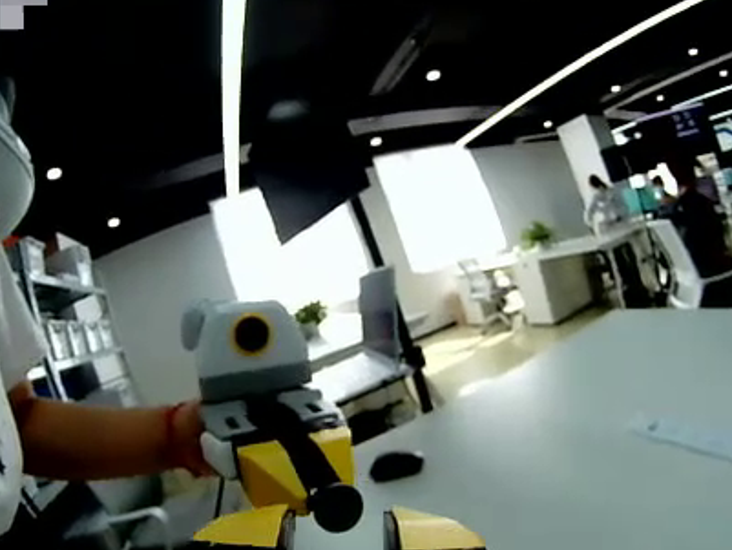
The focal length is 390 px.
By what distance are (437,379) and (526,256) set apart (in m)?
1.661

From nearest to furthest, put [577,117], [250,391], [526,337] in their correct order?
[250,391] < [526,337] < [577,117]

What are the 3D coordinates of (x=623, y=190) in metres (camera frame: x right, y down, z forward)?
(2.719, -0.974, 3.400)

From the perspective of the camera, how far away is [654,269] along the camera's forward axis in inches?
135.60

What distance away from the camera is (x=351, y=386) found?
0.886 meters

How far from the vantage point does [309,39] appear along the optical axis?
2.923 m

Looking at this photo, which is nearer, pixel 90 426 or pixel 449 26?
pixel 90 426

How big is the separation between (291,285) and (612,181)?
3797 millimetres

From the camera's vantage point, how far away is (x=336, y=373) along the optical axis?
3.441 feet

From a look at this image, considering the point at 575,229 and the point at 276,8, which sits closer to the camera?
the point at 276,8

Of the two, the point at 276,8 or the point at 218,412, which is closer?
the point at 218,412

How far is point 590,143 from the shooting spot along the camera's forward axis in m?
5.126

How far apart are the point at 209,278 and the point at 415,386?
12.341ft

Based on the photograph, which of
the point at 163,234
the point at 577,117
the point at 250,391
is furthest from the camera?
the point at 577,117

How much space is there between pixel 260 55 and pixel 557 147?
5178 mm

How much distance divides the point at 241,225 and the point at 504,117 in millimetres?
4221

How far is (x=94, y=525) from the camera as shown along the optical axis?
115.8cm

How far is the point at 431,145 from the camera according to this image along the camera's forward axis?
5.473 metres

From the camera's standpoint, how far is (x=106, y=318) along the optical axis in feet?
9.678

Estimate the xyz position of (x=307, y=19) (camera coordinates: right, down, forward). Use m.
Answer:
(-0.409, -2.108, 2.649)

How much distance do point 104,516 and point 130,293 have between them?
348.9 cm

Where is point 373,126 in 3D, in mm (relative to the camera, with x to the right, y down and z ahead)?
(111, -1737, 4326)

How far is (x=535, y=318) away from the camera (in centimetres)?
401.4
